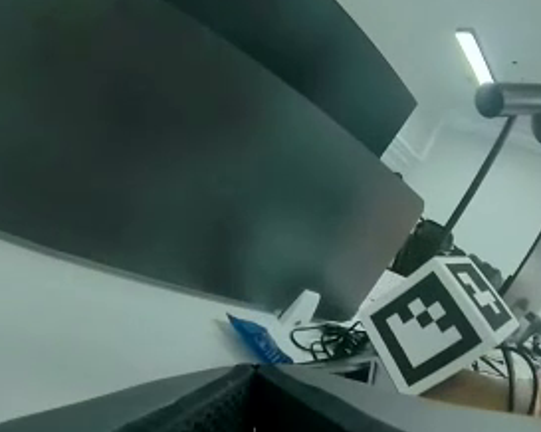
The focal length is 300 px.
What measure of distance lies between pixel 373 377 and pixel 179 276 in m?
0.22

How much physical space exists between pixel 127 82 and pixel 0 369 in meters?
0.22

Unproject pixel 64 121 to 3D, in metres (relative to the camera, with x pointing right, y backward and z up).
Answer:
(-0.166, -0.205, 0.077)

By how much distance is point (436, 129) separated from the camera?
4235 mm

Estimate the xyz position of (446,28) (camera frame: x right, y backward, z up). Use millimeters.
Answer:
(2088, -2911, 2186)

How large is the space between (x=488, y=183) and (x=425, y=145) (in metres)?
1.09

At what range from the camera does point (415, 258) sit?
219.1 cm

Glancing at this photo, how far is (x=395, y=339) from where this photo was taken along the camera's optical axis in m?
0.17

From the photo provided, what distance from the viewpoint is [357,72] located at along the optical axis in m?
0.49

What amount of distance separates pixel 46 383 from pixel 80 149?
0.18 meters

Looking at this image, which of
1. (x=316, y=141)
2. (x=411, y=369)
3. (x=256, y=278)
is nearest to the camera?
(x=411, y=369)

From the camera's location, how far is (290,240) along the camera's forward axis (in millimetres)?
357

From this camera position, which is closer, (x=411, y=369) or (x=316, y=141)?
(x=411, y=369)

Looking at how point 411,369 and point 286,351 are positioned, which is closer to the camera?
point 411,369

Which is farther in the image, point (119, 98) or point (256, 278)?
point (256, 278)

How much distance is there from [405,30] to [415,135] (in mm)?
1471

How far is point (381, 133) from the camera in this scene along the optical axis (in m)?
0.59

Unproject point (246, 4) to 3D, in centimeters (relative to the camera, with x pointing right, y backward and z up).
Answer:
(-3.0, -36.2, 29.2)

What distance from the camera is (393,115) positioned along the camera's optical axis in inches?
23.12

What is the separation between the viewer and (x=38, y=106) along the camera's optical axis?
0.19 meters

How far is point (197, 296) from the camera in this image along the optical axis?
1.123ft

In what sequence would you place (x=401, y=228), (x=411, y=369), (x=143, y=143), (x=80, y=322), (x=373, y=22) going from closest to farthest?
(x=411, y=369) → (x=80, y=322) → (x=143, y=143) → (x=401, y=228) → (x=373, y=22)

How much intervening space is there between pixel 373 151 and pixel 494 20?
3.38 m
